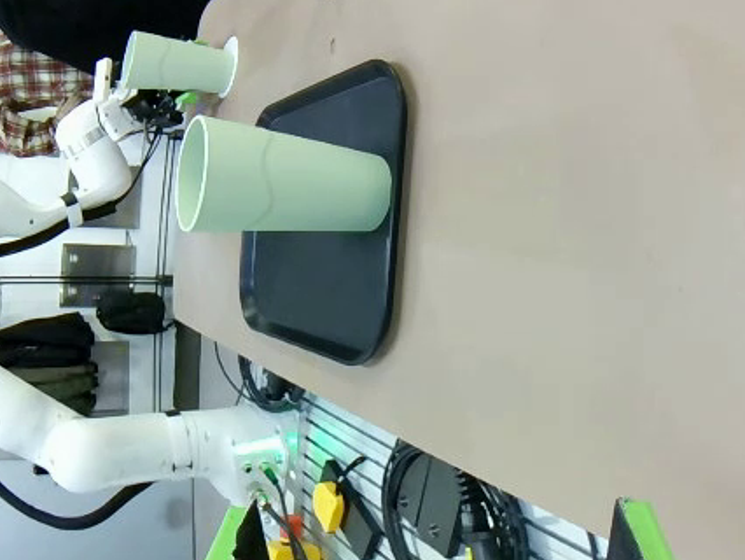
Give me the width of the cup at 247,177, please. 7.2 centimetres
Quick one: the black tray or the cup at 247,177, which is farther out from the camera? the black tray
